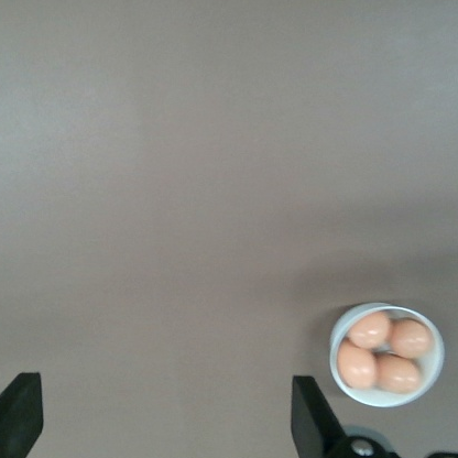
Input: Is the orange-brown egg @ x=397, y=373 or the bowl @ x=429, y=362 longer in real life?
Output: bowl
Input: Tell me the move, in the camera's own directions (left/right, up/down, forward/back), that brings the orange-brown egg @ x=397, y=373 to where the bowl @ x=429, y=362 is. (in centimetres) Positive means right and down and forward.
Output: (+4, -1, +1)
